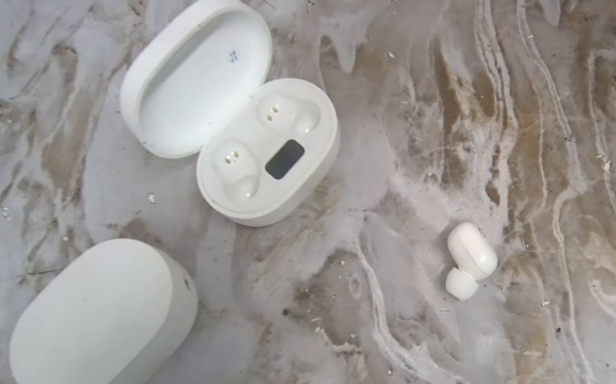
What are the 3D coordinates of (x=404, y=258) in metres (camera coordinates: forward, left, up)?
(0.188, -0.038, -0.024)

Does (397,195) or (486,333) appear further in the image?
(397,195)

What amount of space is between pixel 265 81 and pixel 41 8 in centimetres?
11.0

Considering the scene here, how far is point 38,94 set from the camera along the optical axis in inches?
10.22

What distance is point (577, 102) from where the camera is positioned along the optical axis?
0.193 metres

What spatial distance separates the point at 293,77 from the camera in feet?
0.692

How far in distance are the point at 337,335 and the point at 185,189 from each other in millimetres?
87

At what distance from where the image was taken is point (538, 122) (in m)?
0.194

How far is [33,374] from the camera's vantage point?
18.2 centimetres

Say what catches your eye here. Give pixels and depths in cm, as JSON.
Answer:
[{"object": "closed white case", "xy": [102, 323], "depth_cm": 18.2}, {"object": "charging case", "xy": [243, 154], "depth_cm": 20.5}]

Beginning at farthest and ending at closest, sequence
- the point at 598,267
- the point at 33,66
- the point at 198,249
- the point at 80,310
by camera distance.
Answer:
the point at 33,66 → the point at 198,249 → the point at 80,310 → the point at 598,267

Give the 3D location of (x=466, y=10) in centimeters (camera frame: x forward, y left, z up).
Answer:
(22.3, -7.2, 7.6)

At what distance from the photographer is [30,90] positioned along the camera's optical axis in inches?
10.30

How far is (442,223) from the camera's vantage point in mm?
189

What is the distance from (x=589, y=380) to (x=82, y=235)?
0.209 metres

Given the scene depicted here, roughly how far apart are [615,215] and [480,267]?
0.206ft

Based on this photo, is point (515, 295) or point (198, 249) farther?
point (198, 249)

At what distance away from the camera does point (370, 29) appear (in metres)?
0.232
